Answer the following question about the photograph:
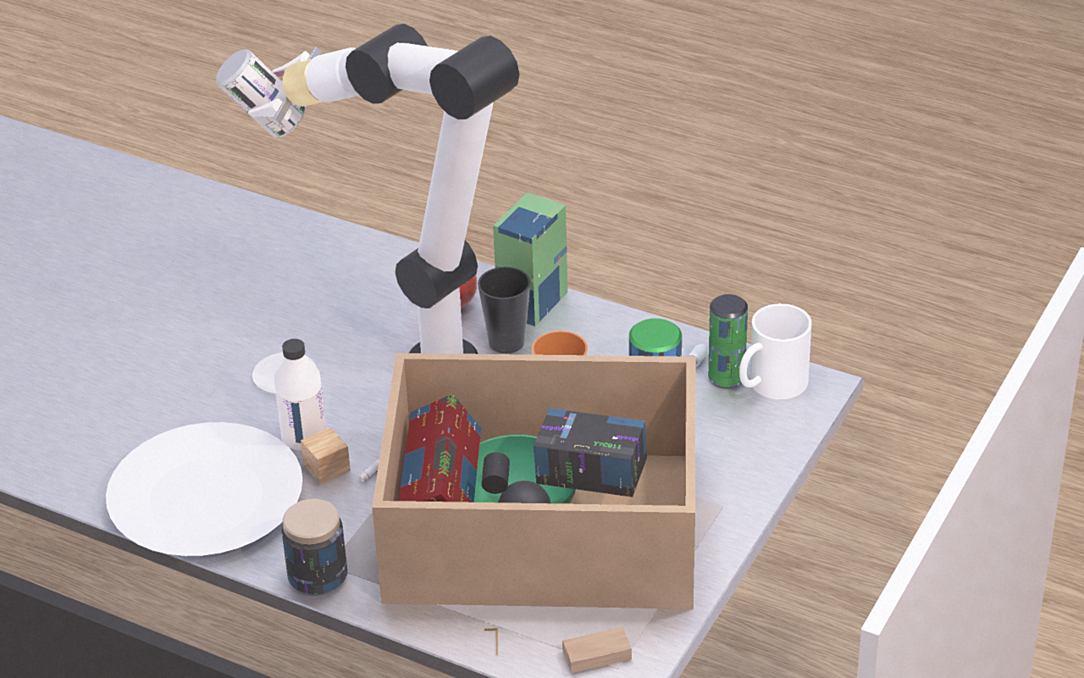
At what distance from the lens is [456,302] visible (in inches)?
128.62

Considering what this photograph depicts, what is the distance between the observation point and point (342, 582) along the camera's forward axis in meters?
3.04

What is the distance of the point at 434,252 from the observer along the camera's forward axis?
3185mm

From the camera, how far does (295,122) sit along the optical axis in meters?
3.32

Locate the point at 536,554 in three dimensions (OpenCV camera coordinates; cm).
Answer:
(-0.7, 27.1, 295.0)

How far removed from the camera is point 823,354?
4586 millimetres

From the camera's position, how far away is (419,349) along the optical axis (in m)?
3.36

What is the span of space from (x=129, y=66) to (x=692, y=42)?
1.31 metres

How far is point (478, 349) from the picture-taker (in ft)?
11.20

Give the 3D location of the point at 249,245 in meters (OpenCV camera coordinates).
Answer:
(-0.451, -0.144, 3.623)

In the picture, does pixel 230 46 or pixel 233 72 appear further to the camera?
pixel 230 46

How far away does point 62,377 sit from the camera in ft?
11.12

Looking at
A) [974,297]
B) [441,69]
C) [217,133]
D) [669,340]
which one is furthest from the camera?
[217,133]

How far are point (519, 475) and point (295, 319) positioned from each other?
1.622 feet

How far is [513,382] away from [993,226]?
79.52 inches

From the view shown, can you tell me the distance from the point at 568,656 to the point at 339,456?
18.70 inches

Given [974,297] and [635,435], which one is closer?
[635,435]

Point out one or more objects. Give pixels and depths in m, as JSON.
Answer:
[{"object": "bottle", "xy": [298, 397], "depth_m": 3.169}, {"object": "jar", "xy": [314, 547], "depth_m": 2.977}]
